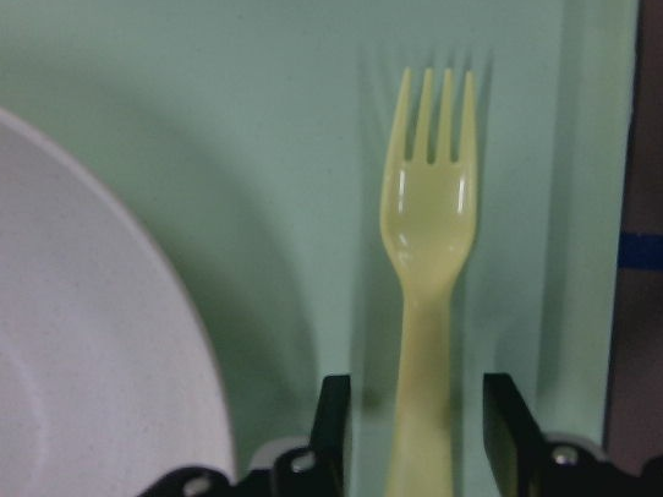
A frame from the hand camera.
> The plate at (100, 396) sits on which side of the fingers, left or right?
Left
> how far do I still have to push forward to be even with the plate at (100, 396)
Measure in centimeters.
0.6 centimeters
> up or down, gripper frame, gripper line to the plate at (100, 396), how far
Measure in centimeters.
0.1 centimeters up
